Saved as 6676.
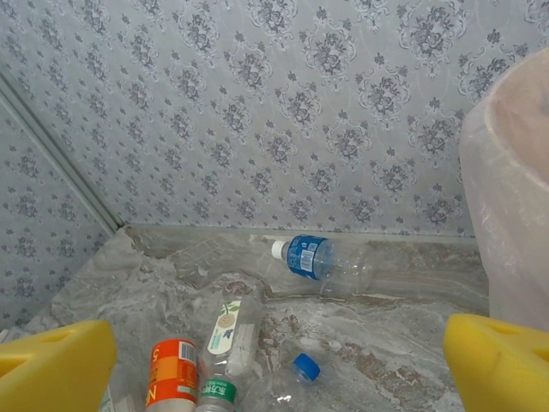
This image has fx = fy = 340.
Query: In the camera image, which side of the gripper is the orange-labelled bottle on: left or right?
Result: left
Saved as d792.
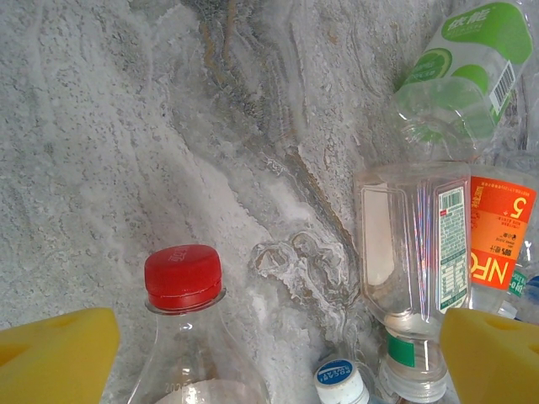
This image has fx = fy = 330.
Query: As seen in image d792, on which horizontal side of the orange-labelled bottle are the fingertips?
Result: left
